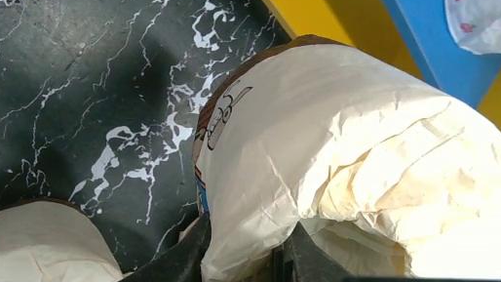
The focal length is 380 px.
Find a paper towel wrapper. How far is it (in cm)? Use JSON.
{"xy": [319, 136], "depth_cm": 10.0}
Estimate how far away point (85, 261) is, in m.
0.213
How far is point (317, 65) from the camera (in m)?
0.122
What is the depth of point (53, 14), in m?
0.268
